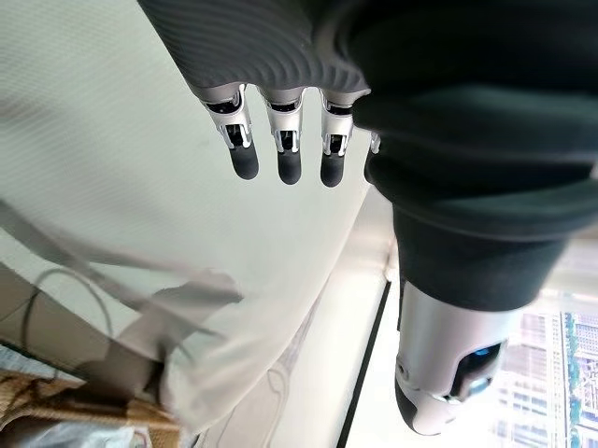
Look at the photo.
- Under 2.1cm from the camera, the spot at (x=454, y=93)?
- No
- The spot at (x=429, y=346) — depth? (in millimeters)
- About 67mm
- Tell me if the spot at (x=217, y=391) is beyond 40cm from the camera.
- Yes
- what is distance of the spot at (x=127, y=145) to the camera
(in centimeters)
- About 21.0cm
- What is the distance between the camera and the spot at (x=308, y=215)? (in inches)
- About 15.0in
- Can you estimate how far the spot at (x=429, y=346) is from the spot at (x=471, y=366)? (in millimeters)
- About 9mm
